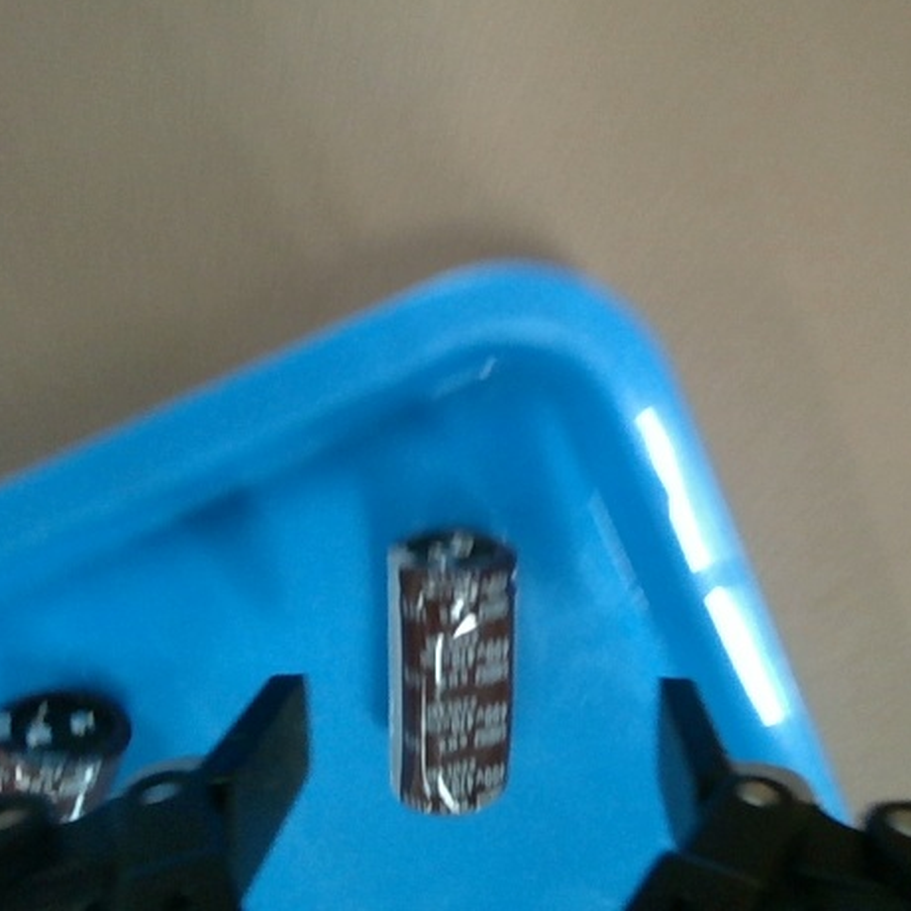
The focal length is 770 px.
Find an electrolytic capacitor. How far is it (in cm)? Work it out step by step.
Pixel: (452, 670)
Endpoints: (452, 529), (452, 814)
Span in the image = 814 - 529 = 285 px
Actual span ~ 7.0 cm
Distance from the camera = focal length * actual span / span in the image = 770 * 7.0 / 285 = 18.9 cm
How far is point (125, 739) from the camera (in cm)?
18.5
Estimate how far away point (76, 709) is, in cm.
18.3
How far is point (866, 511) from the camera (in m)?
0.20
